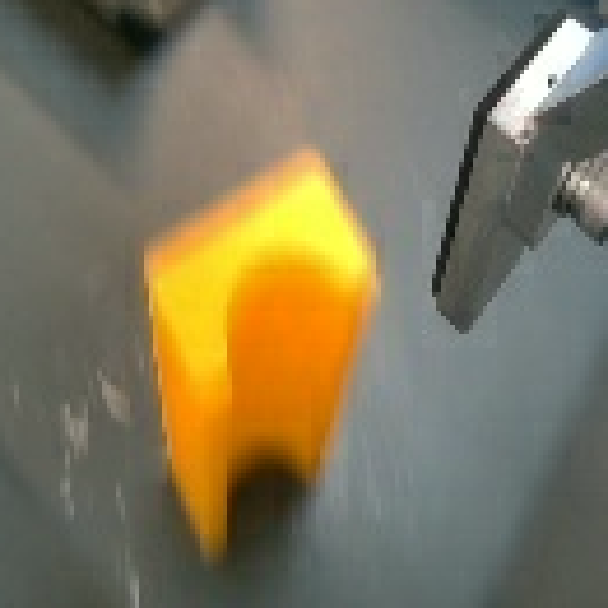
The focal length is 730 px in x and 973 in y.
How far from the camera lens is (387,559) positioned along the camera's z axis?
9.72 inches

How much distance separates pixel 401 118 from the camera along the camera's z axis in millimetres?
315

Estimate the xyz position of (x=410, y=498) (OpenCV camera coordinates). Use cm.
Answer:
(3.6, 5.0, 25.5)

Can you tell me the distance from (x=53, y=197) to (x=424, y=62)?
0.169m

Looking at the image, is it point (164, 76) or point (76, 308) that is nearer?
point (76, 308)

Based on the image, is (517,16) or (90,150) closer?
(90,150)

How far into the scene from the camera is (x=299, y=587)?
0.241m

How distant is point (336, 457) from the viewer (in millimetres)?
258

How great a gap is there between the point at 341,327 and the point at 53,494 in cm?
12.1

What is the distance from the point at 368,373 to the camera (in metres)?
0.270

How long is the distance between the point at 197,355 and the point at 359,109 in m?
0.180

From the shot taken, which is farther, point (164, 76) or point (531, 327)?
point (164, 76)

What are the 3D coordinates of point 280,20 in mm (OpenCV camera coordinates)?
(-11, -98, 329)

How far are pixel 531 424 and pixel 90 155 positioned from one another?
7.42 inches

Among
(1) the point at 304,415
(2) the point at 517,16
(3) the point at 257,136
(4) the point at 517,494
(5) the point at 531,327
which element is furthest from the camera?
(2) the point at 517,16

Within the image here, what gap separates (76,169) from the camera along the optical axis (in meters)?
0.289

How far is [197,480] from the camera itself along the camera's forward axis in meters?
0.204

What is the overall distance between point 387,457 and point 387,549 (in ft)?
0.080

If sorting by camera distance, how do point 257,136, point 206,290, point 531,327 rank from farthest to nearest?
point 257,136, point 531,327, point 206,290

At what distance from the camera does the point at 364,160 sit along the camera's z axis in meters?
0.305

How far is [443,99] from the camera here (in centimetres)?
32.1

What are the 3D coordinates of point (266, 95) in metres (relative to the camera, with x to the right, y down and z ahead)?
(-0.016, -0.069, 0.312)

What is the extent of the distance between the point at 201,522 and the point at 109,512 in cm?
3.6
